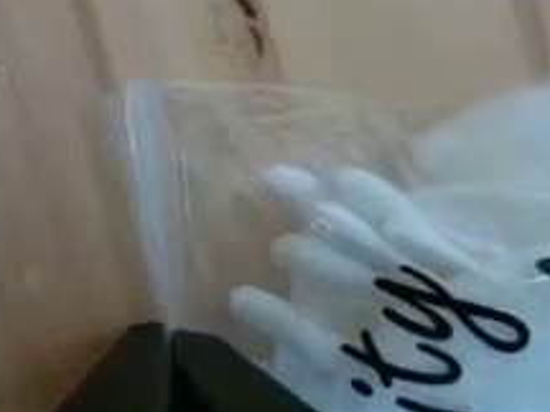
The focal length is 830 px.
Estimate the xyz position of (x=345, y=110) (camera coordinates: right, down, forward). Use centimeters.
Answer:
(0.9, -1.3, 11.5)

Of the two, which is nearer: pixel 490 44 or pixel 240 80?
pixel 240 80

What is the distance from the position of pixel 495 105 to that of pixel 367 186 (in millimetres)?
29

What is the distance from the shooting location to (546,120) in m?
0.133

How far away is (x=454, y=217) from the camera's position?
4.72 inches

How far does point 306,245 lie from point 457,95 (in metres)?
0.035

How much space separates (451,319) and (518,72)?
4.1 centimetres

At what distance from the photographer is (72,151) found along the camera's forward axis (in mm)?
89

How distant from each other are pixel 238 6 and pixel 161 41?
0.040ft

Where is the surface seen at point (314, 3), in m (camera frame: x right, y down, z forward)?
(0.005, -0.026, 0.111)

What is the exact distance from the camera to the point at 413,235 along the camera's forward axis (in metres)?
0.115

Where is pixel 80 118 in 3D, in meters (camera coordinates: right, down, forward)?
(-0.021, -0.010, 0.089)

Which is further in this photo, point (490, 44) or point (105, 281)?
point (490, 44)

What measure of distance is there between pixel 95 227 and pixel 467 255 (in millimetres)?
52

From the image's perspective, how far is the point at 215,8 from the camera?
101 millimetres

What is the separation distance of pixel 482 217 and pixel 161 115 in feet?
0.162

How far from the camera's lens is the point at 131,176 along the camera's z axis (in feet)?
0.310

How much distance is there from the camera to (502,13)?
0.436 feet

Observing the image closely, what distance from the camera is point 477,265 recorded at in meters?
0.119

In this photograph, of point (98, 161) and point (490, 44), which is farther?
point (490, 44)

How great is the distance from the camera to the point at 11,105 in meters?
0.084
